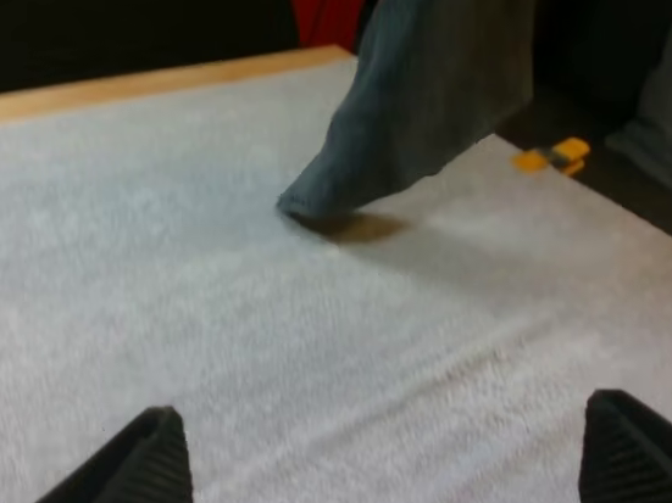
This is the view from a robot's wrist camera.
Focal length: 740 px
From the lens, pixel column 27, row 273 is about fifty-one centimetres away.
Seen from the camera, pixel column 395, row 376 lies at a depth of forty-eight centimetres.
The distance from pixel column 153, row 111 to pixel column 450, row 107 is thirty-three centimetres.
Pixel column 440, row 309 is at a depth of fifty-five centimetres.
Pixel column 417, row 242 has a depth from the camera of sixty-one centimetres.
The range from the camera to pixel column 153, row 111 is seventy-three centimetres.
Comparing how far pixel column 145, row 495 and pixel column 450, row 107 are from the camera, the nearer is pixel column 145, row 495.
